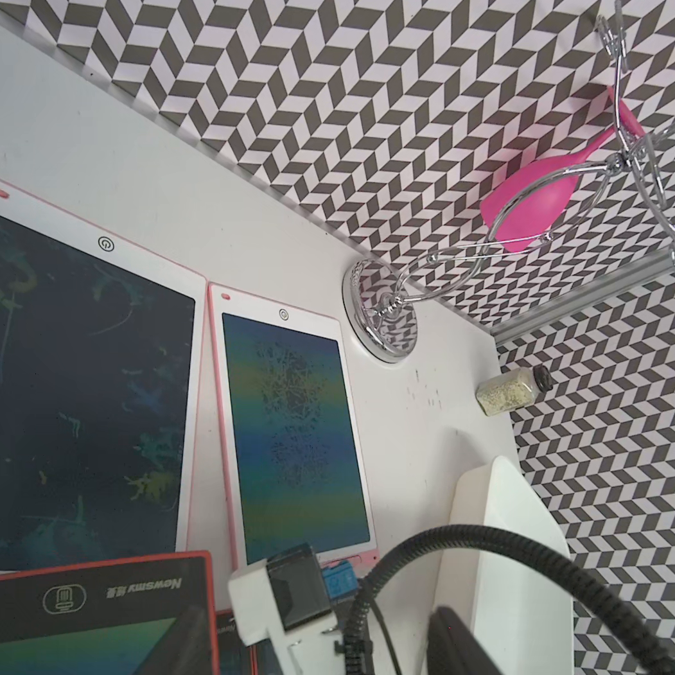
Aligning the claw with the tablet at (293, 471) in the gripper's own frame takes 0.4 cm to the right and 18.7 cm down.
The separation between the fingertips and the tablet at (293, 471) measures 35.8 cm.
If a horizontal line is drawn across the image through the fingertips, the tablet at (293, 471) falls above it.
